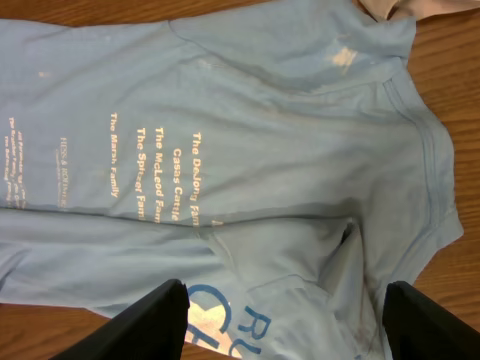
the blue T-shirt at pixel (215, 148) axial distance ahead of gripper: 8.9 inches
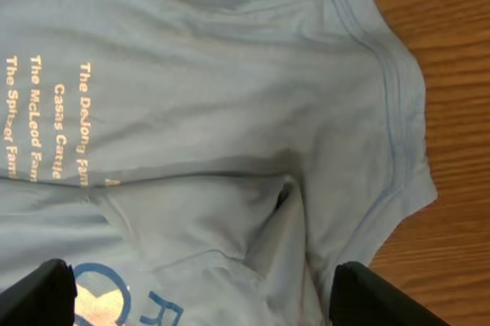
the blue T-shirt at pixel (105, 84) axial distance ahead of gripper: 8.9 inches
